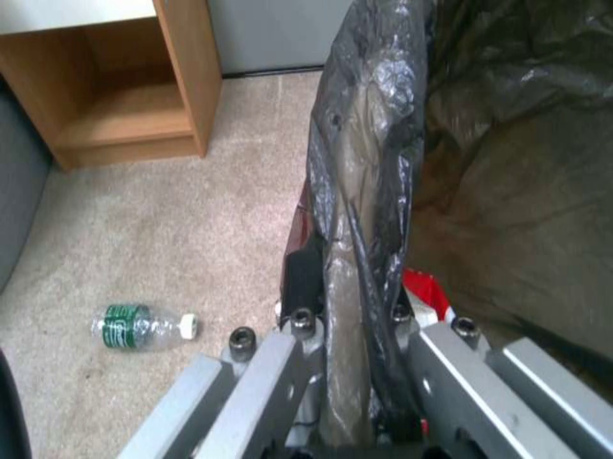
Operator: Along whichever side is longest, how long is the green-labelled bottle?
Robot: 8.0 inches
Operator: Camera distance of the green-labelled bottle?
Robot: 22.9 inches
